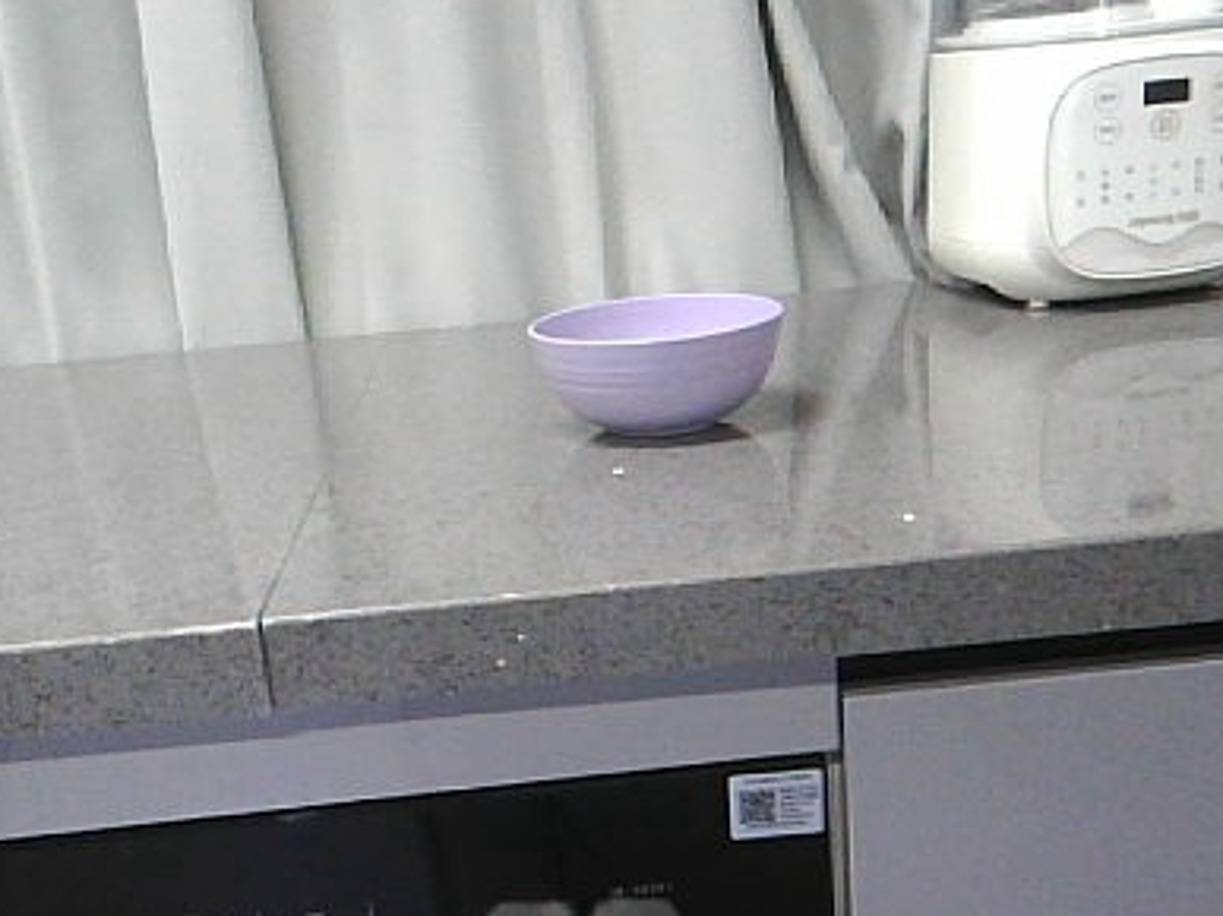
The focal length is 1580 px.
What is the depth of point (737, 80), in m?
1.171
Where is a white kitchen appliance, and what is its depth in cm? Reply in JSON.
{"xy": [1104, 83], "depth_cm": 97.4}
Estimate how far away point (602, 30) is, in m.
1.176
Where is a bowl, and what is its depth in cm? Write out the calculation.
Position in the image: (639, 361)
Edge pixels: (541, 364), (769, 364)
Span in pixels = 769 - 541 = 228 px
Actual span ≈ 11.6 cm
Distance from the camera = focal length × actual span / span in pixels = 1580 × 11.6 / 228 = 80.4 cm
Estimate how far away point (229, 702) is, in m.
0.623
